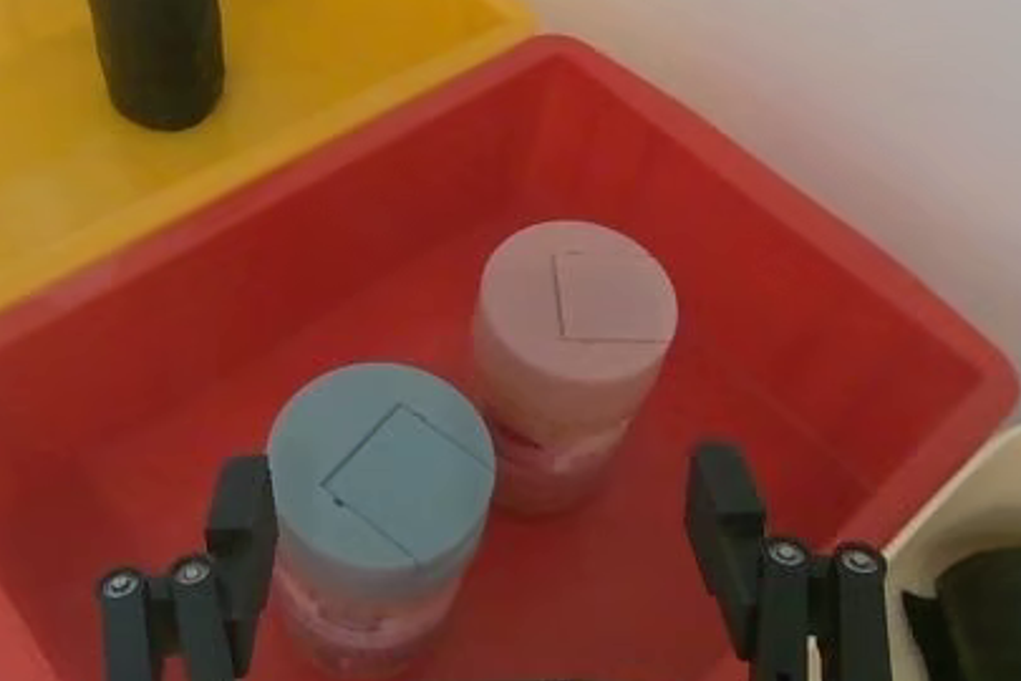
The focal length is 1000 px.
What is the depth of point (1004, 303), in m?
0.323
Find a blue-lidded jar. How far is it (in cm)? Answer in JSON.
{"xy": [381, 495], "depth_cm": 20.7}
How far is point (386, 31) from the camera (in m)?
0.393
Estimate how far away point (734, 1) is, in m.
0.355
